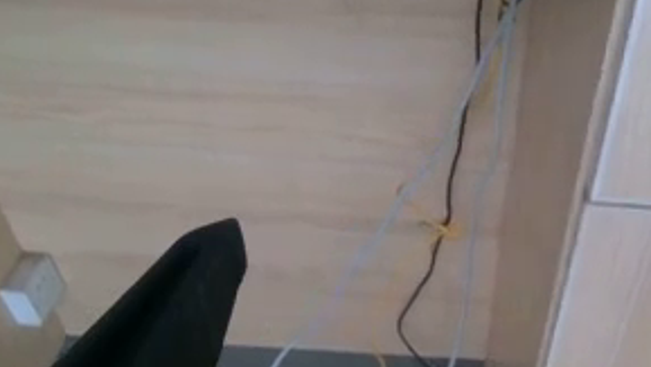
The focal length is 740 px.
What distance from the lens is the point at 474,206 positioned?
1.076m

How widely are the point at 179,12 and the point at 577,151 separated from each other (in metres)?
0.692

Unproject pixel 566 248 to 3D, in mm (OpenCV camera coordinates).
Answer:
(133, 36, 407)

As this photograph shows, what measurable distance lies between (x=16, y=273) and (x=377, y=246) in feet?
1.826

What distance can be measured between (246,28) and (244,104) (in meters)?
0.112

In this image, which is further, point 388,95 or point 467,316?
point 467,316

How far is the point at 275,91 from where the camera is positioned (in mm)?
1030

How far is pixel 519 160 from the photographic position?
2.798 feet

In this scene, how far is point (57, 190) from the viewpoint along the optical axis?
4.043 ft

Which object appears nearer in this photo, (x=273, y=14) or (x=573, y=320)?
(x=573, y=320)

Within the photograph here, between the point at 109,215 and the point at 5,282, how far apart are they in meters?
0.189

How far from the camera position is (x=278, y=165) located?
1109 mm

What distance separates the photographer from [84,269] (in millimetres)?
1341

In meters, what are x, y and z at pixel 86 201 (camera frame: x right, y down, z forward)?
(-0.344, 0.034, 1.235)

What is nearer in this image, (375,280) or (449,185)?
(449,185)

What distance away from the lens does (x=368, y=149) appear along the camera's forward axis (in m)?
1.056

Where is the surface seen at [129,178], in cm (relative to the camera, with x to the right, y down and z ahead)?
(-27.3, 0.0, 118.7)

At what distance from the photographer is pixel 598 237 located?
38.7 centimetres

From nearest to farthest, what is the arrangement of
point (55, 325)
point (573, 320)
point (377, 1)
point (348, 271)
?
point (573, 320) → point (377, 1) → point (348, 271) → point (55, 325)

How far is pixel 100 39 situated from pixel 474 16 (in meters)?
0.462

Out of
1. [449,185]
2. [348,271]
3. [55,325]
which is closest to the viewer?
[449,185]

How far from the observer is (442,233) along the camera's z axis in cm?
112.2

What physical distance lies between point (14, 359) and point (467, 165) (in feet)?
2.558
